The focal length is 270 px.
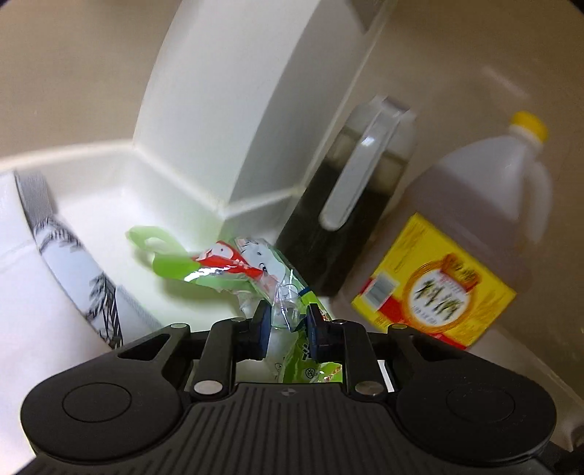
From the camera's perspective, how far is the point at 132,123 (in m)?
0.228

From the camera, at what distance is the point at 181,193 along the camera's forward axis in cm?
22.2

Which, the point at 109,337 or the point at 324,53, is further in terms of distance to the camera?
the point at 324,53

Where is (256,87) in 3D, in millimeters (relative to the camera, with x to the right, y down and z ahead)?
(-29, -121, 183)

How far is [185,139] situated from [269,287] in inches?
6.16

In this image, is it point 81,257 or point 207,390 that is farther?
point 81,257

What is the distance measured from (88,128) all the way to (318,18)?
0.786ft

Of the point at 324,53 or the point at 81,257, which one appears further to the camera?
the point at 324,53

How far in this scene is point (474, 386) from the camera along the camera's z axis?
50 millimetres

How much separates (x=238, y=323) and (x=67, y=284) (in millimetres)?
124

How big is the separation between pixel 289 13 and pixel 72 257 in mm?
236

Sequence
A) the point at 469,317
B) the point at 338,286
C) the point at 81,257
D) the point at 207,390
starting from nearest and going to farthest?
the point at 207,390, the point at 81,257, the point at 469,317, the point at 338,286

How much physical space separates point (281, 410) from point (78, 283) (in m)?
0.156

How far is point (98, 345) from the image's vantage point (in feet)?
0.360

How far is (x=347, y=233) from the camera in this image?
0.721 feet

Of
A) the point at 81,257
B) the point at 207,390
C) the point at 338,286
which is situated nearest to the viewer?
the point at 207,390

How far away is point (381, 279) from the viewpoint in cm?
20.9

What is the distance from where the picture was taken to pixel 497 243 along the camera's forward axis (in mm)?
167

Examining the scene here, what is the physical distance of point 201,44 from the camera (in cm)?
17.9

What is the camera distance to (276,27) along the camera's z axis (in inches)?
6.29

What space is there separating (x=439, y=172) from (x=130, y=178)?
0.278 metres

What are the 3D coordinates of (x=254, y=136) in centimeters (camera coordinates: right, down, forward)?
(-3.2, -8.5, 20.2)

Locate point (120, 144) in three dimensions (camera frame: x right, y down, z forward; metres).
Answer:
(-0.182, -0.105, 0.228)
